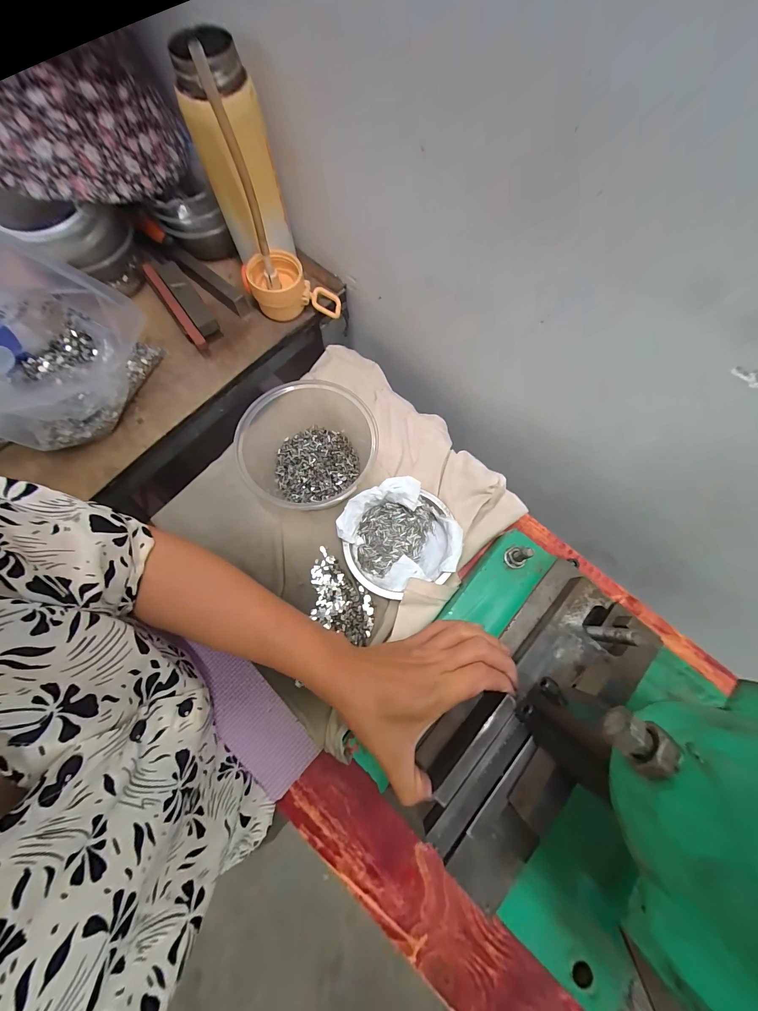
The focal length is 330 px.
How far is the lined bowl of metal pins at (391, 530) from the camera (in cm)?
36.8
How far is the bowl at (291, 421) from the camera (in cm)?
37.0
